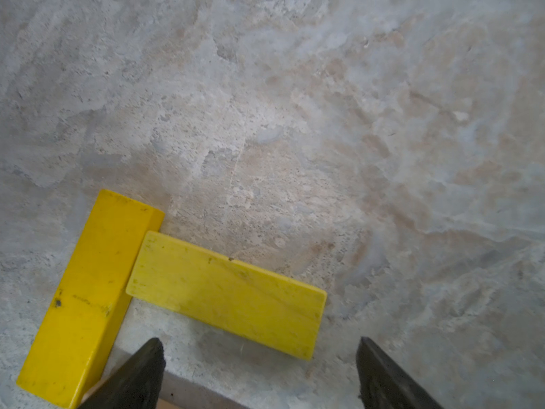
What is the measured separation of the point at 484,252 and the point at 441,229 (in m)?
0.024

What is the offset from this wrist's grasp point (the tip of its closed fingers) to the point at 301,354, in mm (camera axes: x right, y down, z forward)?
(19, 7, 8)

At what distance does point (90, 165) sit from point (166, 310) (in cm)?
9.1

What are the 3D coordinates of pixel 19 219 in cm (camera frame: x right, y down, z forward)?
(-14.6, 0.8, 12.1)

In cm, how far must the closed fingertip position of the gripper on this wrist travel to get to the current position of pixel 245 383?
3.4

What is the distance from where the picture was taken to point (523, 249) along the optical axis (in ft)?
0.422

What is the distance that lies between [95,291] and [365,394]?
0.124m

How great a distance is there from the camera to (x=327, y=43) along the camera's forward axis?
5.84 inches

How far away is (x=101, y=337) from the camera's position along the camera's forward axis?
0.099 metres

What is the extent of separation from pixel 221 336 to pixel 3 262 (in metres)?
0.129

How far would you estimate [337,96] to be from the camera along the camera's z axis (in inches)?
5.58

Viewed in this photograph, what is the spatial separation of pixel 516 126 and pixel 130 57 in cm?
23.1

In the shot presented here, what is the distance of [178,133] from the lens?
0.134m

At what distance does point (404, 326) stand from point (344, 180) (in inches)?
3.01

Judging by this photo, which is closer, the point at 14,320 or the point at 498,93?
the point at 14,320

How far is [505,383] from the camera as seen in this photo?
4.56 inches

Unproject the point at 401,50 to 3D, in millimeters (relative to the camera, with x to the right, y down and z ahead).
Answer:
(77, -86, 149)

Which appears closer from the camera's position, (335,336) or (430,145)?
(335,336)

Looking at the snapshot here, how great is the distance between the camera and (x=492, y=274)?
0.126 meters

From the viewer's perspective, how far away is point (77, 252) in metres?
0.104

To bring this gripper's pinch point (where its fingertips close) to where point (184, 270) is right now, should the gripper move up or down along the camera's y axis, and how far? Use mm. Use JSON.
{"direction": "up", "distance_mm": 26}

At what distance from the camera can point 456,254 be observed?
127 mm

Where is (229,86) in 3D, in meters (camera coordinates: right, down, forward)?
(-0.027, -0.066, 0.141)

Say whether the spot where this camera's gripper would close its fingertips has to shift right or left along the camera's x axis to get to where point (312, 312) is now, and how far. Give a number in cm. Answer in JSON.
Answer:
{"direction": "right", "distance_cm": 2.4}
